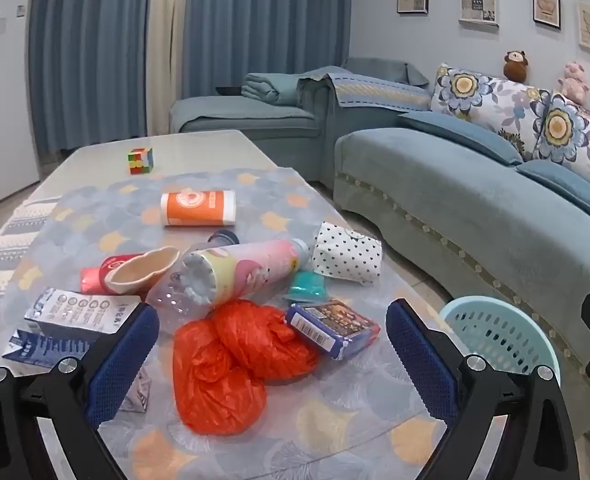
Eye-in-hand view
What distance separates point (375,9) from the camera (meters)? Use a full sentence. From where the picture was taken, point (375,9) is about 1.758 m away.
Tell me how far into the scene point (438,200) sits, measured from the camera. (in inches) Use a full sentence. Point (438,200) appears at a camera distance of 34.9 in.
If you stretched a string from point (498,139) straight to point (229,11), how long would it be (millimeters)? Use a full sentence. Measured in 3D, the distance from point (498,139) to point (229,11) is 2033 mm.
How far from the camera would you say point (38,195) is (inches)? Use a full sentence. The range from the camera to point (38,195) is 18.8 in.
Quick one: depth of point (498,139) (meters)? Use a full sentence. From the viewpoint of this photo, point (498,139) is 0.974 m away.
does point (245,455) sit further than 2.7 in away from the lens yes
